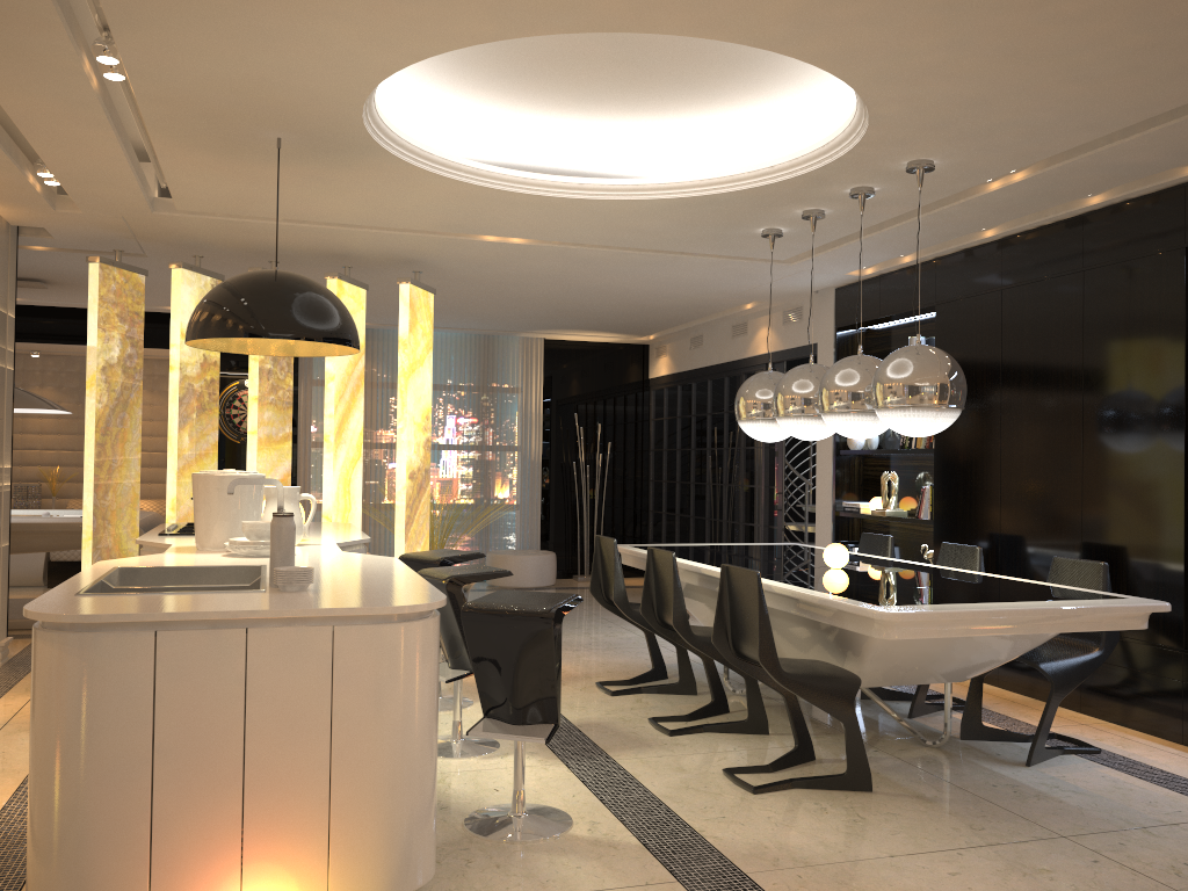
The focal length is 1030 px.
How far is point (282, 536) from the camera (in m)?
3.065
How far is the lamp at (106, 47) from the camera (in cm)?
367.1
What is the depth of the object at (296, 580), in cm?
292.5
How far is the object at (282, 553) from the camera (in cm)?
299.8
